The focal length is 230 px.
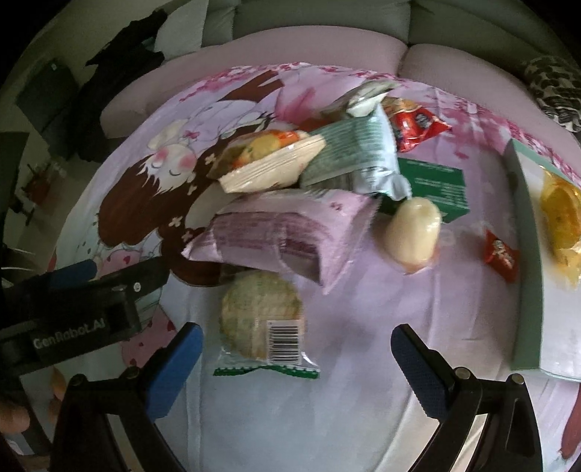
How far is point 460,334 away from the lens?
0.105 metres

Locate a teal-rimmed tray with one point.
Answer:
[525,263]

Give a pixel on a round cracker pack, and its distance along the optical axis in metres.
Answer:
[264, 323], 0.116 metres

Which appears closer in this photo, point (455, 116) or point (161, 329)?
point (161, 329)

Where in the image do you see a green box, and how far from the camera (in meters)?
[436,185], 0.134 meters

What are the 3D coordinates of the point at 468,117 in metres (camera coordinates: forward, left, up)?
(0.203, -0.231, 0.165)

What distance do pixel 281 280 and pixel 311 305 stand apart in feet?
0.091

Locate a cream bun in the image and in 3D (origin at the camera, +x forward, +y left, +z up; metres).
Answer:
(412, 233), at (0.118, -0.070, 0.002)

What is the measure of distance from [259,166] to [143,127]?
346 millimetres

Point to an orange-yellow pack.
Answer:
(564, 219)

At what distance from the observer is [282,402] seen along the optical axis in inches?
4.23

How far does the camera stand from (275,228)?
0.105 meters

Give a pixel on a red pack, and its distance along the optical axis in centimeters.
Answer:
[416,124], 15.6 centimeters

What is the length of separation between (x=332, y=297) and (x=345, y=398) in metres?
0.063

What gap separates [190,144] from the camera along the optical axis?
9.35 inches

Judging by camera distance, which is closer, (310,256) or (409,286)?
(310,256)

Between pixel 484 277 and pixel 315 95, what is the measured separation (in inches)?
10.40

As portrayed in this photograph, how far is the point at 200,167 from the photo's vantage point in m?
0.219

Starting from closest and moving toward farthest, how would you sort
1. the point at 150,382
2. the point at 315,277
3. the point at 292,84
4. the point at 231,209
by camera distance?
the point at 150,382, the point at 315,277, the point at 231,209, the point at 292,84

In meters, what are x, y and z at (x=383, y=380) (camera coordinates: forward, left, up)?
(0.104, -0.053, -0.081)

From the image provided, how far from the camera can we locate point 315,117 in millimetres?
227

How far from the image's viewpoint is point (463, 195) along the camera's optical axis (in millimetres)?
125

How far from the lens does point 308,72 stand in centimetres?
29.1
